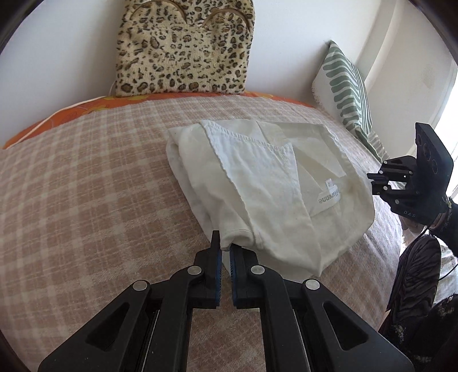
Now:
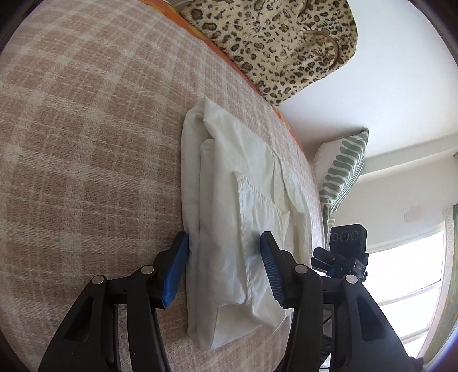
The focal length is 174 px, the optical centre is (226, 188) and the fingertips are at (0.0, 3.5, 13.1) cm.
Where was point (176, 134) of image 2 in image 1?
[165, 173]
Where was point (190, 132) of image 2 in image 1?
[172, 157]
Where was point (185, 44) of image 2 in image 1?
[135, 114]
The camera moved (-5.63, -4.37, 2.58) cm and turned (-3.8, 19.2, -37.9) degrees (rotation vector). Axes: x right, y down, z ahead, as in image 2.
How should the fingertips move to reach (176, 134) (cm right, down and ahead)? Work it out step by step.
In image 1: (165, 173)
Lens distortion: small
With the camera's turn undone = (165, 173) rotated by (3.8, -19.2, 37.9) degrees = (124, 96)
Parallax in x = 124 - 176 = -52 px
Pixels from centre = 124 - 226 = -102 px
Depth = (focal length * move right - pixels from centre * move ahead) / parallax = (174 * (-5.63) - (-102) * 2.58) / (-52) = (-979.62 - (-263.16)) / (-52) = -716.46 / (-52) = 13.8 cm
Right of the camera ≈ -4.2 cm
Down from the camera ≈ -4.6 cm
From the fingertips = (right, down, depth) - fingertips = (-4.2, -4.6, 13.8) - (0.0, 3.5, 13.1) = (-4.2, -8.1, 0.7) cm
Would closing now pinch that exact spot? no
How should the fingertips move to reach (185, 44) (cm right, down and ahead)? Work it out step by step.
In image 1: (135, 114)
Lens distortion: too large to triangulate
Depth by eye ≈ 17.3 cm
Right of the camera ≈ -5.6 cm
Down from the camera ≈ -19.9 cm
From the fingertips = (right, down, depth) - fingertips = (-5.6, -19.9, 17.3) - (0.0, 3.5, 13.1) = (-5.6, -23.4, 4.2) cm
Would closing now pinch that exact spot? no
